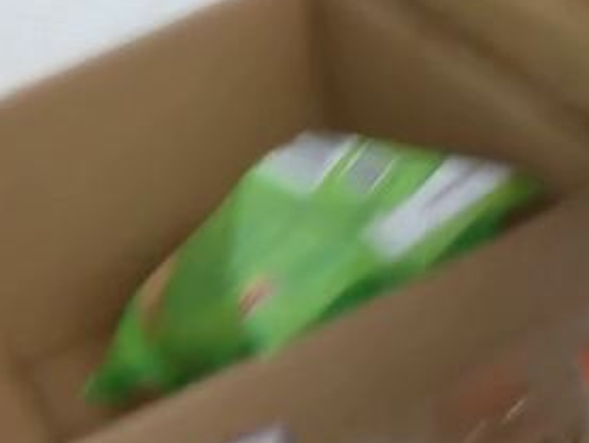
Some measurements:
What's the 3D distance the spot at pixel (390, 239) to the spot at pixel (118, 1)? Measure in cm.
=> 18.4 centimeters
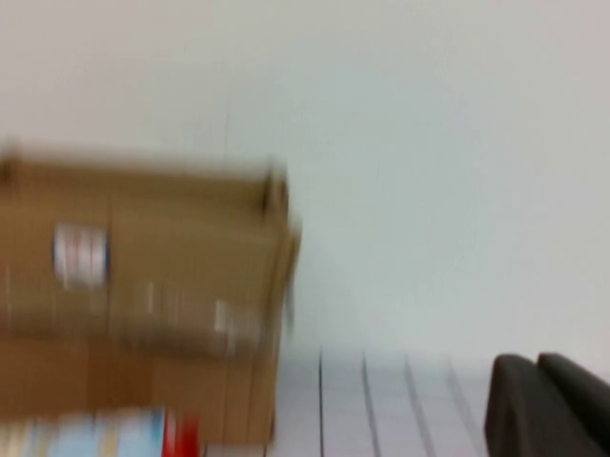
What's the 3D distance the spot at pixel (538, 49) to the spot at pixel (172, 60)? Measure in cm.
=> 34.2 centimeters
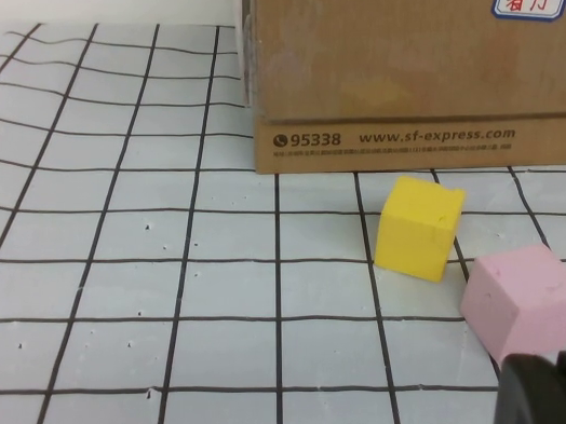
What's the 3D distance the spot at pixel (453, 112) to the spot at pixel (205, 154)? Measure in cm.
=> 15.5 centimeters
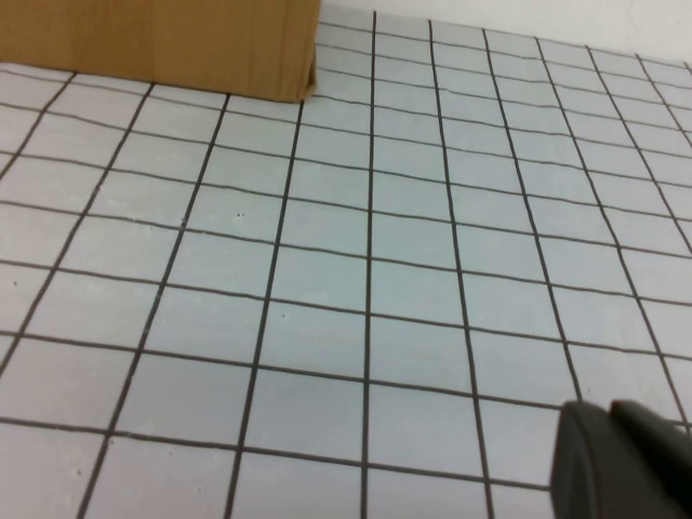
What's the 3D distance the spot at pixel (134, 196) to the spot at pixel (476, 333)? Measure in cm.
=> 18.5 centimeters
